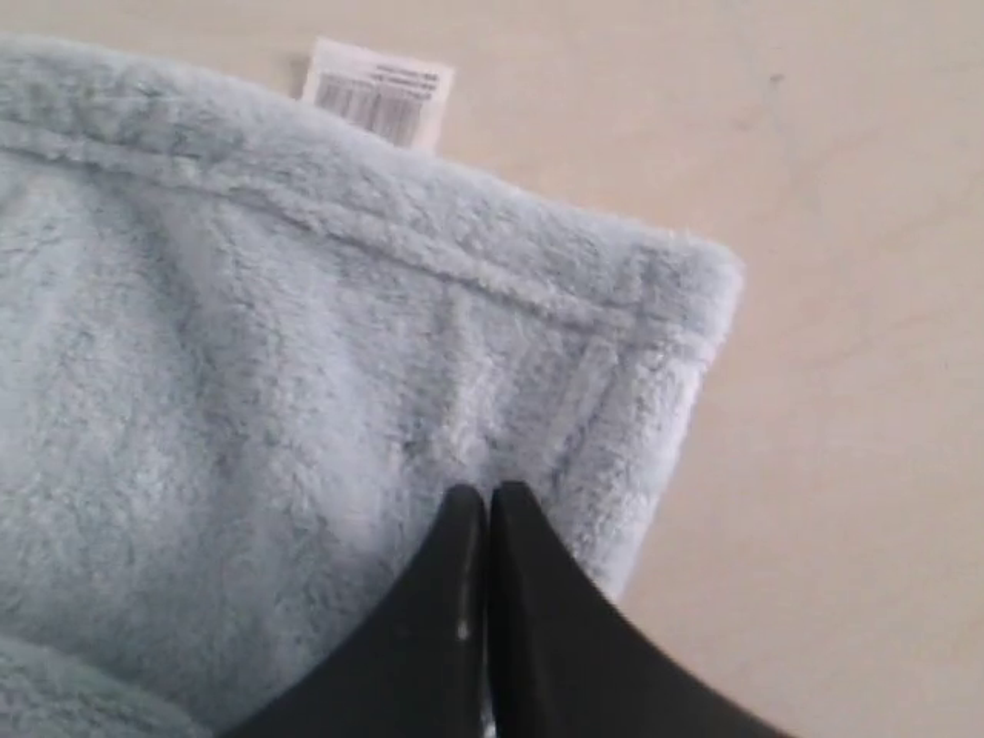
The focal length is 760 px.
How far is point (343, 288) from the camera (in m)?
0.14
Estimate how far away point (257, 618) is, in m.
0.13
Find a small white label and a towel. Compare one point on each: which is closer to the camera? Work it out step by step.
Small white label: at (380, 89), depth ≈ 16.0 cm
Towel: at (277, 385), depth ≈ 13.6 cm
Comparison: 13.6 < 16.0
Closer: towel
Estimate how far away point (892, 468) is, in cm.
14.1
